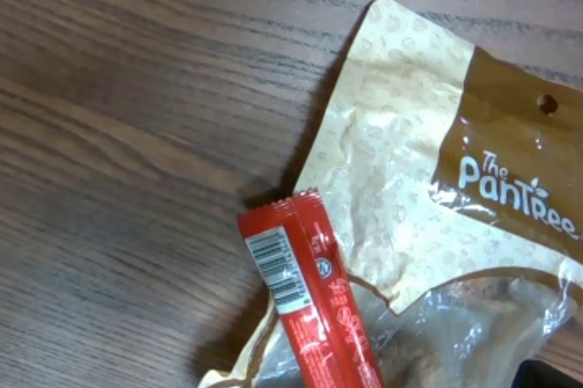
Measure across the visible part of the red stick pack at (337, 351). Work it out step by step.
Real span ~ 2.7 cm
Opposite edges: (299, 365), (367, 341)
Apparent span = sqrt((367 - 299)**2 + (365 - 341)**2) = 72 px
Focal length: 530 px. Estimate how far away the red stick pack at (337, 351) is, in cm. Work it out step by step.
Depth = focal length * real span / apparent span = 530 * 2.7 / 72 = 19.9 cm
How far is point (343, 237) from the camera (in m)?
0.20
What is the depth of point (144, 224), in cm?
22.1
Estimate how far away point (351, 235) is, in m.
0.20
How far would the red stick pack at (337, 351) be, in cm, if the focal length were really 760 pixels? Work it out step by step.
Depth = focal length * real span / apparent span = 760 * 2.7 / 72 = 28.5 cm
